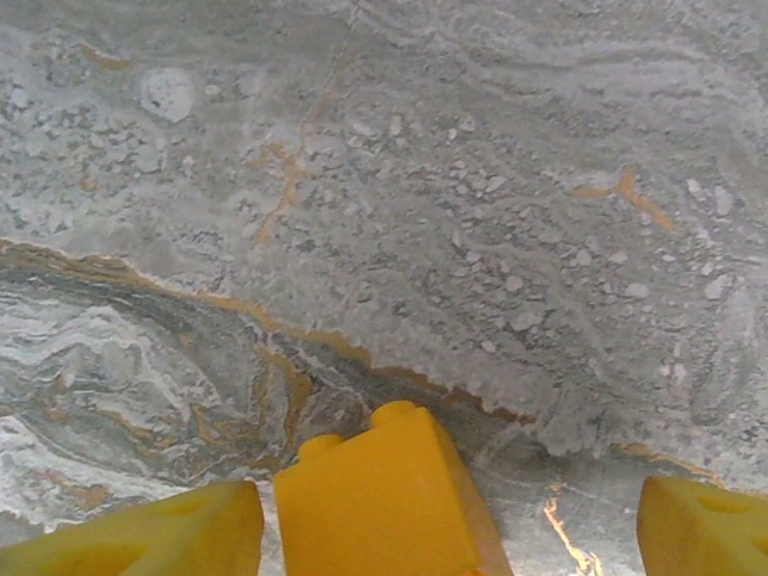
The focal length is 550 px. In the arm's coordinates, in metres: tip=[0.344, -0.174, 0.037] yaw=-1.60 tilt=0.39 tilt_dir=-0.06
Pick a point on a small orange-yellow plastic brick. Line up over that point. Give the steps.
Small orange-yellow plastic brick: pixel (384, 526)
Where the gripper would land: (447, 510)
Gap right in the image ≈ -0.010 m
Gap up in the image ≈ 0.001 m
Image right, in the arm's axes = (cos(yaw), sin(yaw)) = (cos(-1.60), sin(-1.60)) = (-0.029, -1.000)
Image up, in the arm's axes = (-sin(yaw), cos(yaw)) = (1.000, -0.029)
Move = gap right · image right + gap up · image up = -0.010 · (-0.029, -1.000) + 0.001 · (1.000, -0.029) = (0.001, 0.010) m
Goal = tip + move = (0.344, -0.174) + (0.001, 0.010) = (0.345, -0.164) m
Distance to move = √(0.001² + 0.010²) = 0.010 m
Lined up before moving (within 0.02 m)? 0.010 < 0.02, so yes
